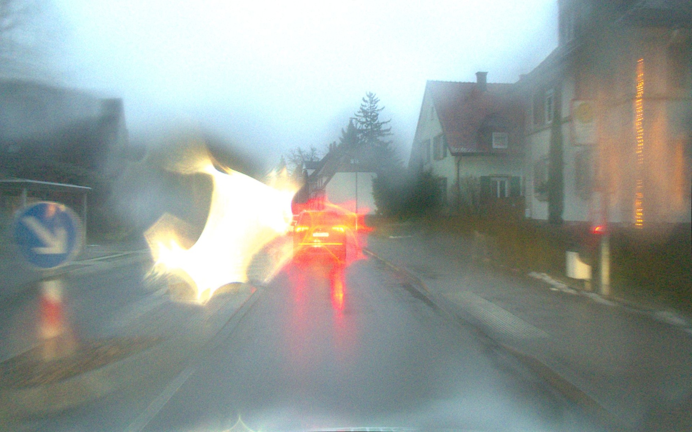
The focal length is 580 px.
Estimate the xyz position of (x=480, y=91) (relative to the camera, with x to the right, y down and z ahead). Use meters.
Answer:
(9.07, -8.14, 40.93)

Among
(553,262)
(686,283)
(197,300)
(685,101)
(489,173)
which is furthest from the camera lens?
(489,173)

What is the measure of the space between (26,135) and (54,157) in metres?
14.7

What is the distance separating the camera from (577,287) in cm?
1108

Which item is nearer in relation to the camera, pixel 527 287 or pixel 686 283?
pixel 686 283

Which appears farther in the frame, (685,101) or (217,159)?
(685,101)

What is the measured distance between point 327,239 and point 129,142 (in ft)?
44.0

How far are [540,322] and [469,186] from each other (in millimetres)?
26861

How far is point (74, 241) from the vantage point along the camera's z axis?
529 cm

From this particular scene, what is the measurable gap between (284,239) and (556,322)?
11.6 meters

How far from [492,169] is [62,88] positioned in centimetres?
2524

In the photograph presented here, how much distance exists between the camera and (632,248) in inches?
366

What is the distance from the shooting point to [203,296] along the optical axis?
1161 centimetres

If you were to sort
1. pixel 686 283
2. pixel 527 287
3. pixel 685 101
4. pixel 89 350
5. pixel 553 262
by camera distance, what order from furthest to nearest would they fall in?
1. pixel 685 101
2. pixel 553 262
3. pixel 527 287
4. pixel 686 283
5. pixel 89 350

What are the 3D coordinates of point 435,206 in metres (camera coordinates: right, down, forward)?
(4.97, -0.34, 34.40)

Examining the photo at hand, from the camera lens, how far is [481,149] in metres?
36.8

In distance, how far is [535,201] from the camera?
24843 mm

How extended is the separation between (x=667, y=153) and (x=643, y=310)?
1026 cm

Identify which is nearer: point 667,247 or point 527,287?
point 667,247

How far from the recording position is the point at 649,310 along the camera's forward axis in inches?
332

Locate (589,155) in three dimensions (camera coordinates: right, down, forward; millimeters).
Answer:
(8228, -1892, 20167)

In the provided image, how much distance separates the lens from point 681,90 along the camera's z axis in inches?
677

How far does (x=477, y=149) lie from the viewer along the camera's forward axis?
36.7 meters
